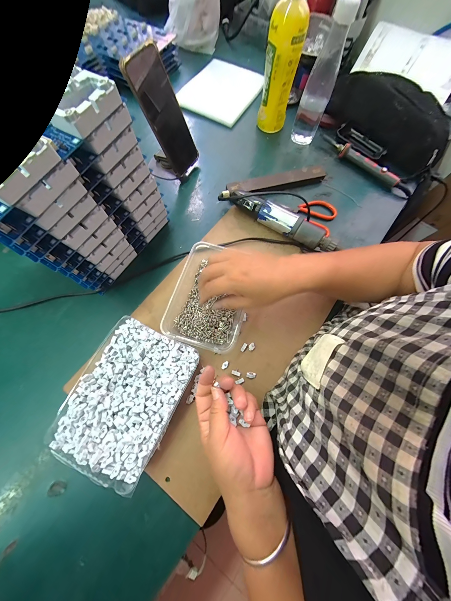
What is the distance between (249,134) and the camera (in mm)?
474

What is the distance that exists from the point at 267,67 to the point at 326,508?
0.644m

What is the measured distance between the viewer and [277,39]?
343 millimetres

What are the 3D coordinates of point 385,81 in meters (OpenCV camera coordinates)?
(0.296, -0.405, 0.374)

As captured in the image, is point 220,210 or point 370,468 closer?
point 370,468

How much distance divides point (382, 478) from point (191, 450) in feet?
0.752

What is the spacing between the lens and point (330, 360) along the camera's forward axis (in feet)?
0.688

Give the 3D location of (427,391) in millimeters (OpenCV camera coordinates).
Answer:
(144, 64, 144)

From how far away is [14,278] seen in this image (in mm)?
350

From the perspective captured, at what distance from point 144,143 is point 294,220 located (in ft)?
1.173

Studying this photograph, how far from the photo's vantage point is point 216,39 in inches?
22.17

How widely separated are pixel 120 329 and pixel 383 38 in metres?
0.743

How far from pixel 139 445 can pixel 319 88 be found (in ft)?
2.183

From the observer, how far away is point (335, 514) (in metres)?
0.146

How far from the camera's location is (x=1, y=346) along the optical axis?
319 mm

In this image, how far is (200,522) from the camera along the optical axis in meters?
0.253

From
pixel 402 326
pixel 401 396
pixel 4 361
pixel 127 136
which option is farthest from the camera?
pixel 4 361

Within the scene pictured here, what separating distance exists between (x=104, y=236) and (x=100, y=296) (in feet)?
0.384

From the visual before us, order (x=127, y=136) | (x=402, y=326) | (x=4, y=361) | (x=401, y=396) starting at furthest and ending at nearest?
1. (x=4, y=361)
2. (x=127, y=136)
3. (x=402, y=326)
4. (x=401, y=396)

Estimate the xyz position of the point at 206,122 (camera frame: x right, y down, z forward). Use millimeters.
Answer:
(-44, -417, 475)

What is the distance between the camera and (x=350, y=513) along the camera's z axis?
0.142m

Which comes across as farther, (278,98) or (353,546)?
(278,98)

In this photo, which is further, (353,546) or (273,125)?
(273,125)
